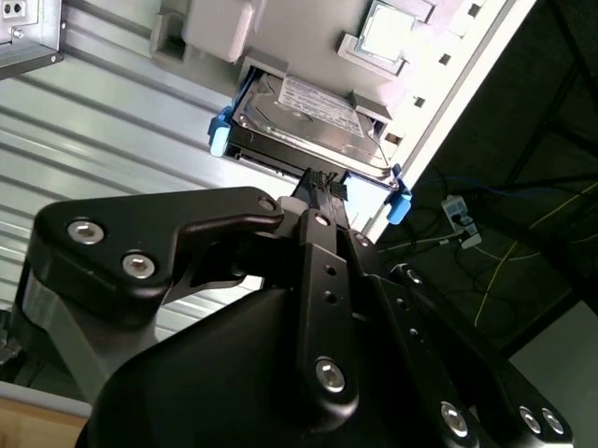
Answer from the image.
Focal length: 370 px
Distance of the point at 301,334 from the lens?
(A) 338 mm
(B) 71 mm
(C) 154 mm
Answer:
B
In three-dimensional space, how far apart are the point at 114,259 and the point at 301,334?
(A) 78 mm
(B) 161 mm
(C) 38 mm
(D) 18 mm
Answer:
C
Can you tell how far the point at 398,37 is from the camera?
(A) 1326 mm
(B) 132 mm
(C) 285 mm
(D) 614 mm
Answer:
C
please estimate depth for the point at 151,22
(A) 169 mm
(B) 301 mm
Answer:
B
Is the point at 466,258 nearer than 900 mm to the camera or not?
(A) No
(B) Yes
Answer:
A
Depth reading at the point at 523,128?
(A) 590 mm
(B) 1139 mm
Answer:
B
